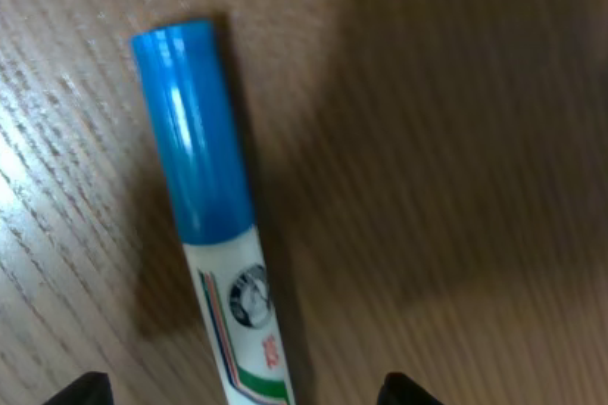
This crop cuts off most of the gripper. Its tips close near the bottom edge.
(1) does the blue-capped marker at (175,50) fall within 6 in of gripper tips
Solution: Yep.
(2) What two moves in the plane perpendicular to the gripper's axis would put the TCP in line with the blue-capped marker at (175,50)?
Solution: 0.4 in left and 2.5 in up.
